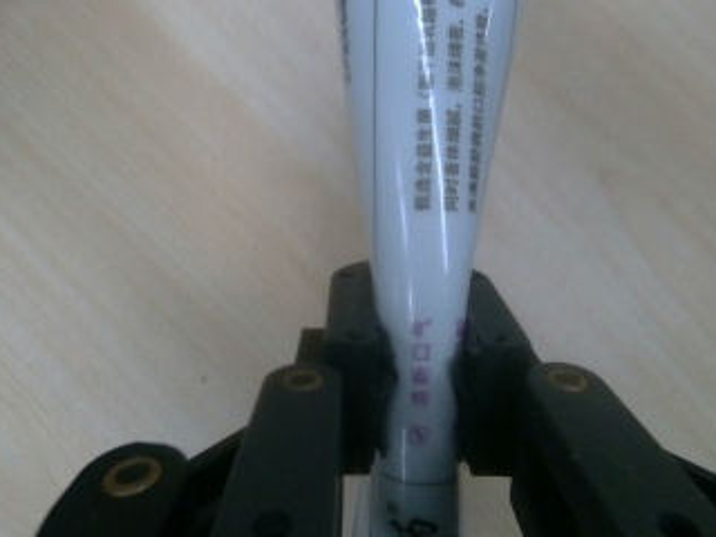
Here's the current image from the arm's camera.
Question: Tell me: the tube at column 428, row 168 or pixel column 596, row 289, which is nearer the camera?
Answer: the tube at column 428, row 168

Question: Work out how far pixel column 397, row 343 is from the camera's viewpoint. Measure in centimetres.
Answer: approximately 7.7 cm

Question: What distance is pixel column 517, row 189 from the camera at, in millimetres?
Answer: approximately 148 mm

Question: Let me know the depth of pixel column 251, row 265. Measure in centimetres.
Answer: approximately 15.0 cm

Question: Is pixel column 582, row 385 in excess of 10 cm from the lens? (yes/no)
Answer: no

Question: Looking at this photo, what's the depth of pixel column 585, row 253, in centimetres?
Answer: approximately 14.8 cm

